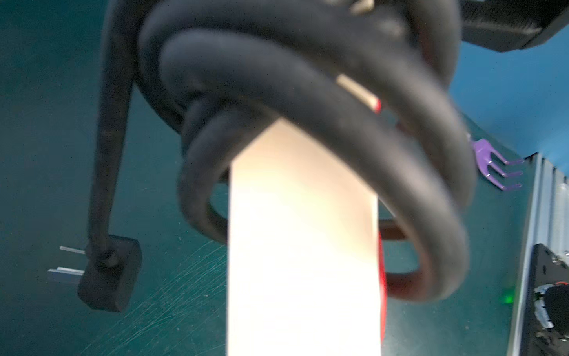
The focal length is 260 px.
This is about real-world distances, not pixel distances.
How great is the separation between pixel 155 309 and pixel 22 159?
16.7 cm

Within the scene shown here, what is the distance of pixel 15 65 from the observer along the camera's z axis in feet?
0.942

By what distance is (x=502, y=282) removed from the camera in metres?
0.339

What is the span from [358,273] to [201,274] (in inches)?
8.60

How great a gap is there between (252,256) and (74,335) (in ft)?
0.757

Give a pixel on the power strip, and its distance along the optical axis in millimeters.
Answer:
[303,280], 56 millimeters

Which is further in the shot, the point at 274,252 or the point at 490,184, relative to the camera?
the point at 490,184

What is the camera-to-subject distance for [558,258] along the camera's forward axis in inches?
14.87

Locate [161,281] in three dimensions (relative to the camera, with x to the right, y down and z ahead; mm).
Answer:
(-107, 86, 234)

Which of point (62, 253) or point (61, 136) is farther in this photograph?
point (61, 136)

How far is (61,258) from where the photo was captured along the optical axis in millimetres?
224

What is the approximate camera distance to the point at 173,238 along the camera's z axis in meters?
0.252

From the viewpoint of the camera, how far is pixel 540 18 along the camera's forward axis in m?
0.098

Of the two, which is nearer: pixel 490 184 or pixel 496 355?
pixel 496 355

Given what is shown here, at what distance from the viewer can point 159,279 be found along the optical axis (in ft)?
0.768

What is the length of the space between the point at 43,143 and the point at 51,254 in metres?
0.098

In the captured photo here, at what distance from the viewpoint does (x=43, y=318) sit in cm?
20.4

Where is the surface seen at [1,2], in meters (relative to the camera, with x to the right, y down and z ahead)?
(-0.281, -0.163, 0.313)

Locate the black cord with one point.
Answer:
(303, 55)
